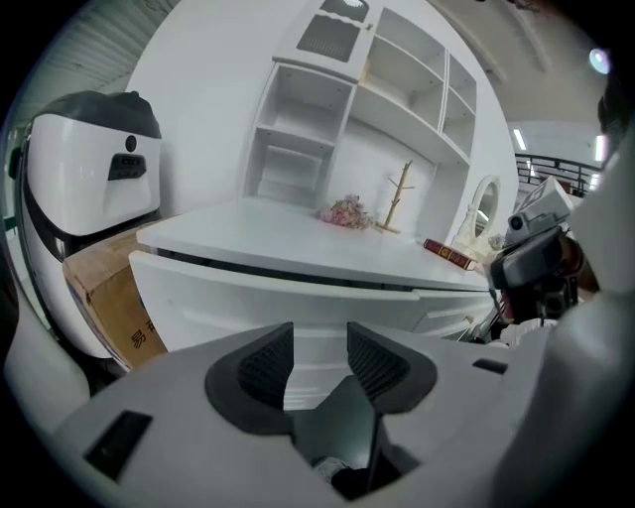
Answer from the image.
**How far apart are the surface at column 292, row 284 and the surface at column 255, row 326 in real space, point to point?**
Approx. 8 cm

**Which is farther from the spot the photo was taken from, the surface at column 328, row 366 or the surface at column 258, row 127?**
The surface at column 258, row 127

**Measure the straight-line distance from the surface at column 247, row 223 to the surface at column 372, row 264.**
Approx. 22 cm

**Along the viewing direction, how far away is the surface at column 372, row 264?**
Approx. 22 cm

